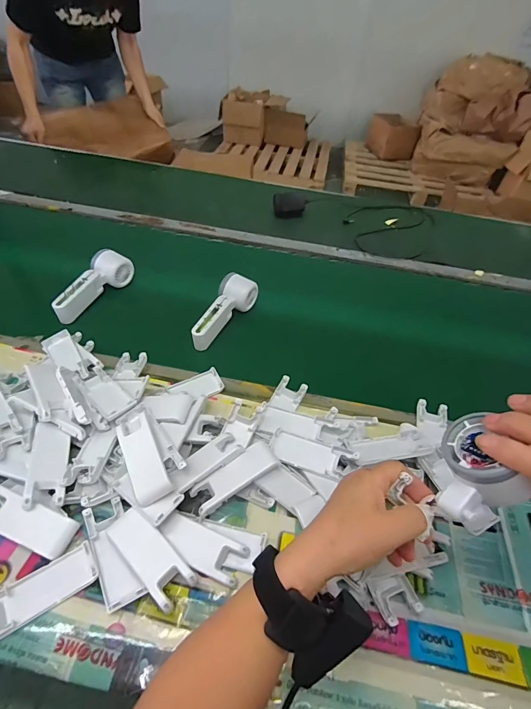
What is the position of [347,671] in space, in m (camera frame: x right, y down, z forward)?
(0.073, 0.282, 0.326)

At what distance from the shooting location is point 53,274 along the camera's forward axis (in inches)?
40.31

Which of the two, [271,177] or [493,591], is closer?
[493,591]

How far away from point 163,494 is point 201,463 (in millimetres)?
53

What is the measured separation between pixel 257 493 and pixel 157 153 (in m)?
1.726

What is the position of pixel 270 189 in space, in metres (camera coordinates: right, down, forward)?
(0.015, -0.458, 1.019)

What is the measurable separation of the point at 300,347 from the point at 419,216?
1.787 ft

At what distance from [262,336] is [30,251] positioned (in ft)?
2.463

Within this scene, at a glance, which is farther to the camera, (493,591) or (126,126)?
(126,126)

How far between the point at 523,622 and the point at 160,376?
503mm

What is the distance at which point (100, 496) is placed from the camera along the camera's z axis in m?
0.401

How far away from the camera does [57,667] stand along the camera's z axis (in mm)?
315

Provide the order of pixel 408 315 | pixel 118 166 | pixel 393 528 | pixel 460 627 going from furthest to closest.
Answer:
pixel 118 166 → pixel 408 315 → pixel 460 627 → pixel 393 528

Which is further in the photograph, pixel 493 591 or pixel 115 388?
pixel 115 388

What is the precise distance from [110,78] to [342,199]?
1547mm

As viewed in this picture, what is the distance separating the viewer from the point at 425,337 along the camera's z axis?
737 mm

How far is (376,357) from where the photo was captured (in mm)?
756

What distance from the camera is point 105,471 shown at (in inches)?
16.33

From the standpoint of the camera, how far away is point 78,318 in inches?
25.07

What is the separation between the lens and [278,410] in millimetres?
494

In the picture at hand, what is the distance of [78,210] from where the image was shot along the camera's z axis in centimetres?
87.8

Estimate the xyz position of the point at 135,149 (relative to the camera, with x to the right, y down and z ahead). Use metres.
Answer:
(-0.591, -0.931, 1.664)

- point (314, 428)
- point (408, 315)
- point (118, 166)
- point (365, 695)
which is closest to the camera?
point (365, 695)
